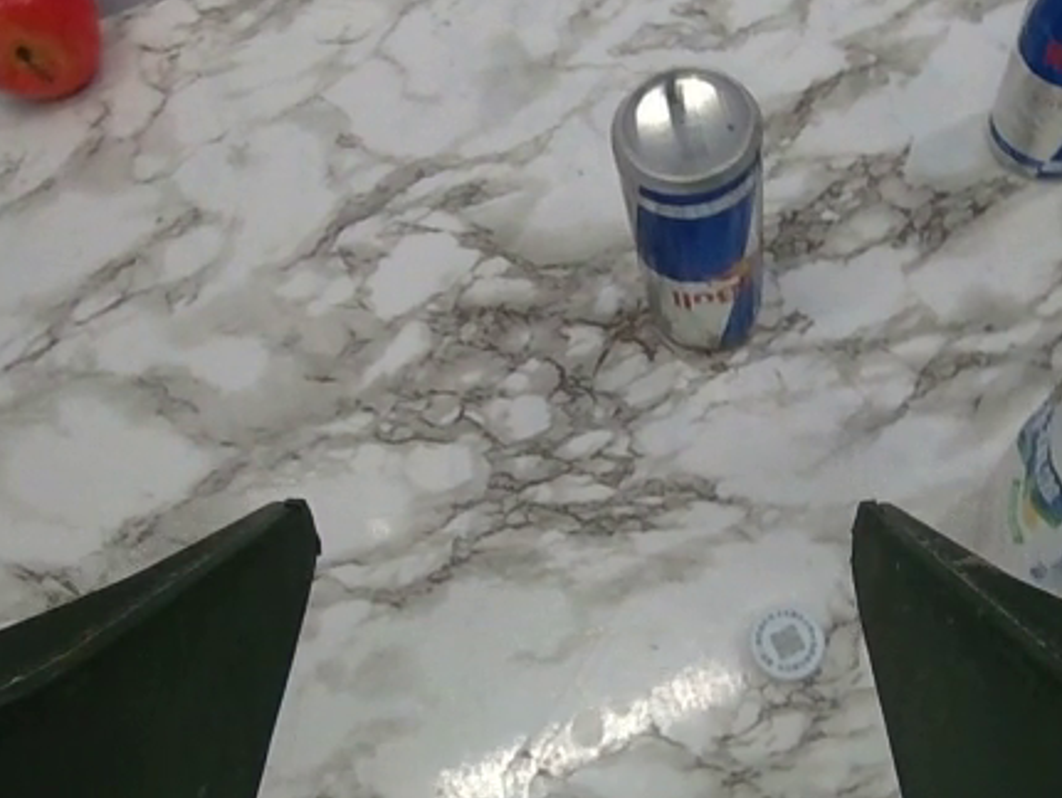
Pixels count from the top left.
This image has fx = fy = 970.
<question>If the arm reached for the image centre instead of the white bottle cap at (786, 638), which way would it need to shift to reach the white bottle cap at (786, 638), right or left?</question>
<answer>right</answer>
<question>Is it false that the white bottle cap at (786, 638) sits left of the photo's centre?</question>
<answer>yes</answer>
